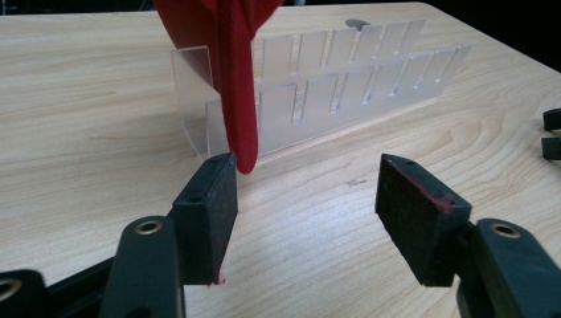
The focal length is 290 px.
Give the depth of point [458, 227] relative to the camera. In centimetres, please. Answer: Around 7.3 centimetres.
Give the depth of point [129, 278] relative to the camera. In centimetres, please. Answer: Around 5.4 centimetres.
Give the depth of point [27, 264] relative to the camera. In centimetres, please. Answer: Around 17.3 centimetres.
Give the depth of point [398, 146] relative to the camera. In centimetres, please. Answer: Around 36.0 centimetres.
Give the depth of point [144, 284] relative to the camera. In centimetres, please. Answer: Around 5.3 centimetres.
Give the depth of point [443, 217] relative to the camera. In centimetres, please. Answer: Around 7.2 centimetres.
